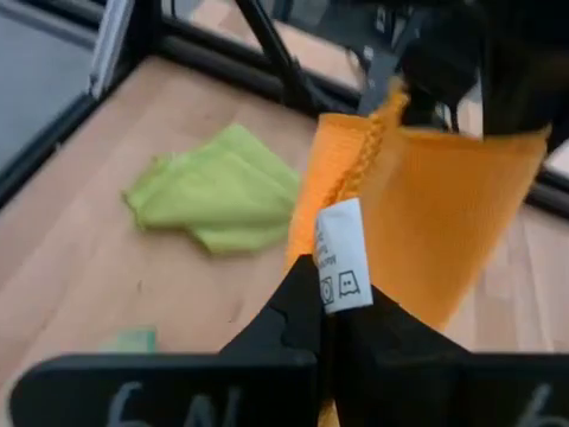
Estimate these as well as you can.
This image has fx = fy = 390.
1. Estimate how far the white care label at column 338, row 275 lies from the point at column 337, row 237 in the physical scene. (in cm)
About 0.8 centimeters apart.
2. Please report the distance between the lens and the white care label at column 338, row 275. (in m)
I'd say 0.080 meters.
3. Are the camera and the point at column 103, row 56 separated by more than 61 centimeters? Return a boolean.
False
